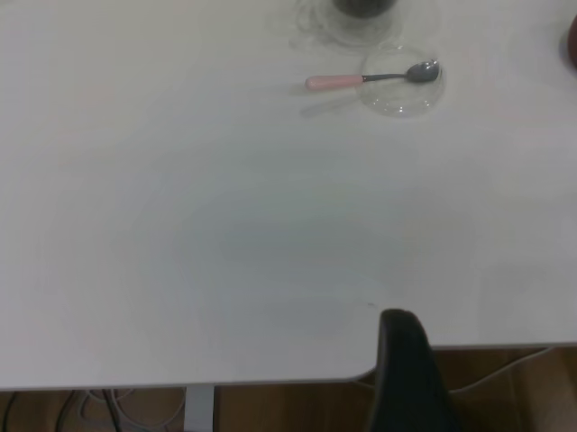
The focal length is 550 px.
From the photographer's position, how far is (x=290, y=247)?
0.499m

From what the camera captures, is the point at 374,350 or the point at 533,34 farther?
the point at 533,34

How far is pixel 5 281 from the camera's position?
1.626ft

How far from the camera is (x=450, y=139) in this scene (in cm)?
53.8

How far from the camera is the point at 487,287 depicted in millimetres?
478

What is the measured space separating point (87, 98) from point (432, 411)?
0.564 metres

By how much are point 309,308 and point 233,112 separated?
0.218m

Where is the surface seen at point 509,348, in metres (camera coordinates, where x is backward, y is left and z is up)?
(-0.460, -0.178, -0.105)

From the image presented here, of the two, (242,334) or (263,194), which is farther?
(263,194)

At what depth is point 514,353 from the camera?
1.266m

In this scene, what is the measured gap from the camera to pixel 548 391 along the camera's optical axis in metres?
1.229

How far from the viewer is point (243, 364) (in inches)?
18.07

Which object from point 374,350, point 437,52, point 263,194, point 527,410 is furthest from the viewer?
point 527,410

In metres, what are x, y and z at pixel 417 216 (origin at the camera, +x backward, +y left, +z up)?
(-0.507, -0.113, 0.006)

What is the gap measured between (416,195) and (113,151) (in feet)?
0.976

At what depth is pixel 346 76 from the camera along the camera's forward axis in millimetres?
572

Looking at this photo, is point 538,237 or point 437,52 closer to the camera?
point 538,237

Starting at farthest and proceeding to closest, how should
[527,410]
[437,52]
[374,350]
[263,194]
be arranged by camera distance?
[527,410]
[437,52]
[263,194]
[374,350]

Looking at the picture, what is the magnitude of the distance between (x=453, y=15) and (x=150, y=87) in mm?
331

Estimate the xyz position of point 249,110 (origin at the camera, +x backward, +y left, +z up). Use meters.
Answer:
(-0.561, 0.046, 0.114)

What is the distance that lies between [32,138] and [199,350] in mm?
279

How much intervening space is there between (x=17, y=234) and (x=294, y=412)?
851 mm

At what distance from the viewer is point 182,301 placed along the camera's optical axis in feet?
1.582
